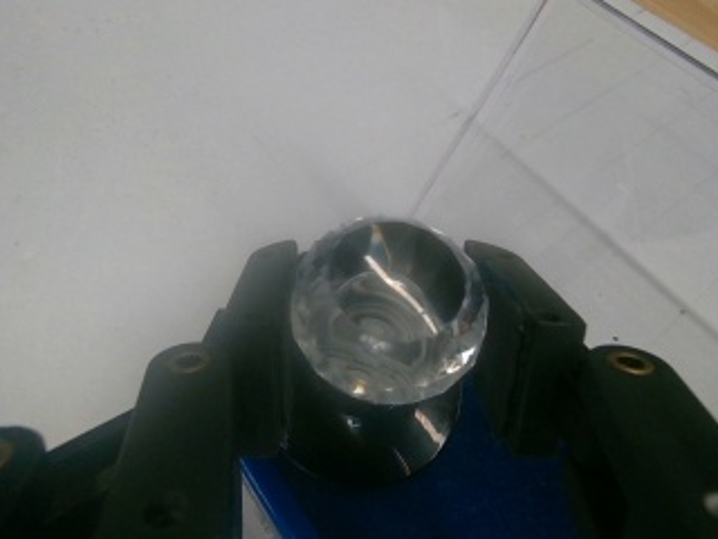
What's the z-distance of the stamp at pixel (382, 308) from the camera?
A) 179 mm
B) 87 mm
B
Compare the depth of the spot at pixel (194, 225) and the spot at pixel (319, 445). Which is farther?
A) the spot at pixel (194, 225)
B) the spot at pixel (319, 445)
A
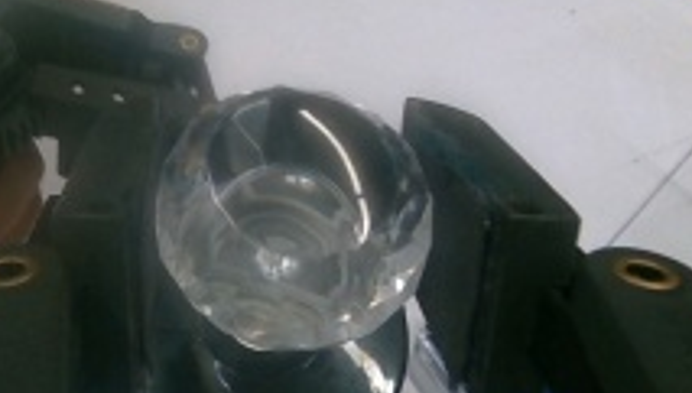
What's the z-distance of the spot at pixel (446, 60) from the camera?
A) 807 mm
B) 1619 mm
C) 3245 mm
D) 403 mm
D
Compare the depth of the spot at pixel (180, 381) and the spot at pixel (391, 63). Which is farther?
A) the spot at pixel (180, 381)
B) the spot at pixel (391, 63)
B
